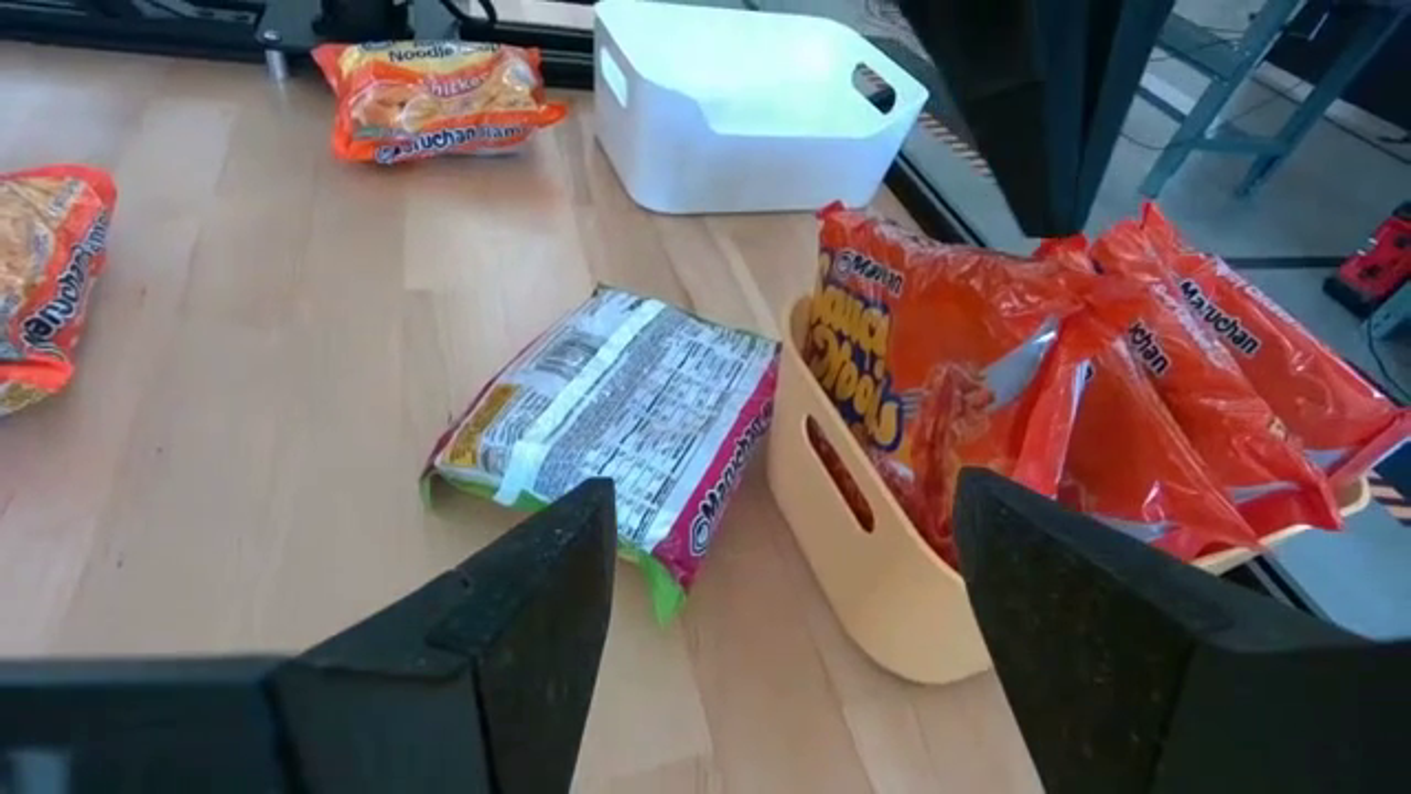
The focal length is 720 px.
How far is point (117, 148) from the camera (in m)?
0.38
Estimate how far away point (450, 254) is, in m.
0.38
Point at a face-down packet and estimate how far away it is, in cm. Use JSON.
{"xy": [618, 431], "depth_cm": 26.5}
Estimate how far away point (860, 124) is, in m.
0.51
